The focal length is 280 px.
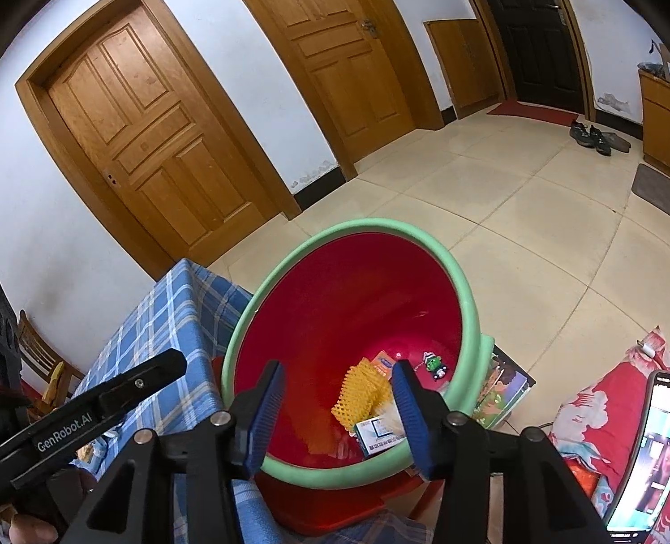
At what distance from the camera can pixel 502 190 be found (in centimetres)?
106.9

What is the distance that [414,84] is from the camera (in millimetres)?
1676

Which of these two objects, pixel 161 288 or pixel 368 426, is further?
pixel 161 288

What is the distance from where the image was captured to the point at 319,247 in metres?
0.307

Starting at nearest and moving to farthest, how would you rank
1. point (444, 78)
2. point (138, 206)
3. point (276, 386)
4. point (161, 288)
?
point (276, 386) < point (161, 288) < point (138, 206) < point (444, 78)

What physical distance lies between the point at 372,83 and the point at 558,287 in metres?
1.817

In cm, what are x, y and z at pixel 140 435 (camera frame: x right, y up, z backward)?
(-6.1, -4.9, -5.8)

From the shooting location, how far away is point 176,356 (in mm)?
146

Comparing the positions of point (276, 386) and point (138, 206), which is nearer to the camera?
point (276, 386)

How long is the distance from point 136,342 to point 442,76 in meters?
2.397

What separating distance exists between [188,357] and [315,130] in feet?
5.132

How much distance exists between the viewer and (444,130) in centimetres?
180.2

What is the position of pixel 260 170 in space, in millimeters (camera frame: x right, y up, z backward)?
(-423, 588, -1463)

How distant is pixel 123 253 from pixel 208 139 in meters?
0.847

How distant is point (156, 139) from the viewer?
50.08 inches

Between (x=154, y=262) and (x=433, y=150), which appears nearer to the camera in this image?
(x=154, y=262)

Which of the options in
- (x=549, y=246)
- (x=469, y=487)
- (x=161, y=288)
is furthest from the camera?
(x=549, y=246)

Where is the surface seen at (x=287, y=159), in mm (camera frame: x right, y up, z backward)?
(-278, 664, -1509)

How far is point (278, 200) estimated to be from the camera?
5.234 feet

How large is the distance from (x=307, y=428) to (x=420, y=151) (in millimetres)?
1796

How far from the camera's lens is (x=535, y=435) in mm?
58

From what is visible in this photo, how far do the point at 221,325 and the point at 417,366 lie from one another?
34.3 cm

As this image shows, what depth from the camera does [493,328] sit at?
2.227 feet
